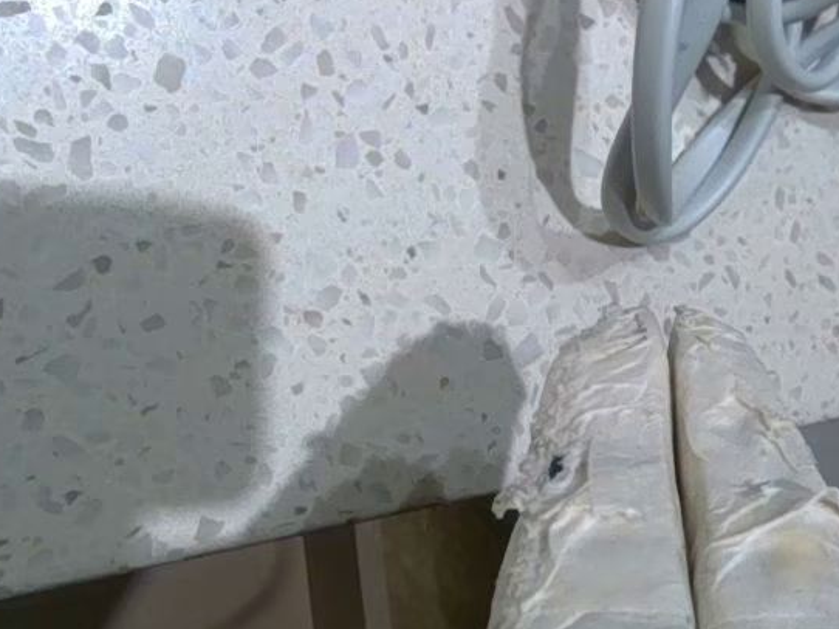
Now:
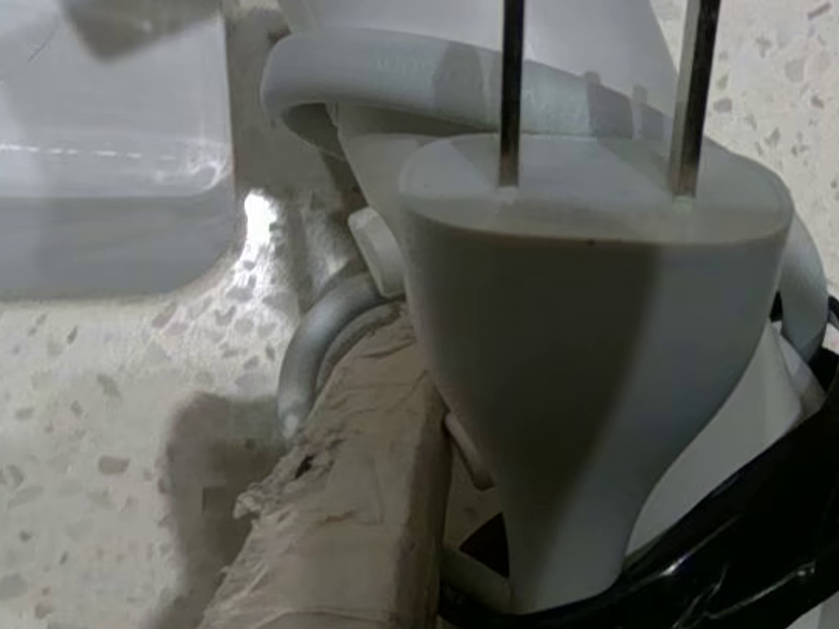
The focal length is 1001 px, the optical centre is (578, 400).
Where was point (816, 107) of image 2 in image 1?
out of view
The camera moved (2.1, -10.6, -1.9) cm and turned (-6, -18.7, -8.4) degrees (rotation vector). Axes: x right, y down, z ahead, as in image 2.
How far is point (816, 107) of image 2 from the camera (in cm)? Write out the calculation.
In image 1: out of view, so can't triangulate
Depth ≈ 16.3 cm
